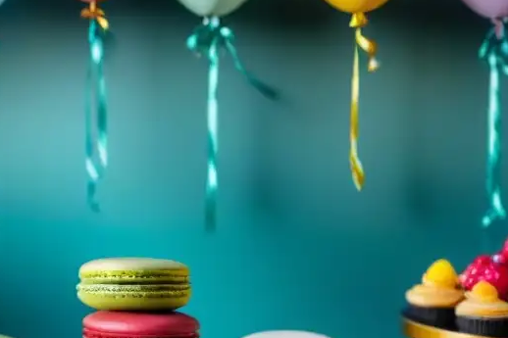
Q: From end to end, how long is the yellow ribbon streamer at [354, 92] (centimeters)? Just the number.
A: 10
Q: Along its longest axis, how long is the teal ribbon streamer at [211, 51] (centimeters)? Just the number.
A: 12
Q: Judging from the image, how far is the teal ribbon streamer at [211, 51] from the yellow ribbon streamer at [354, 92] (centimeters)? Just the number.
A: 8
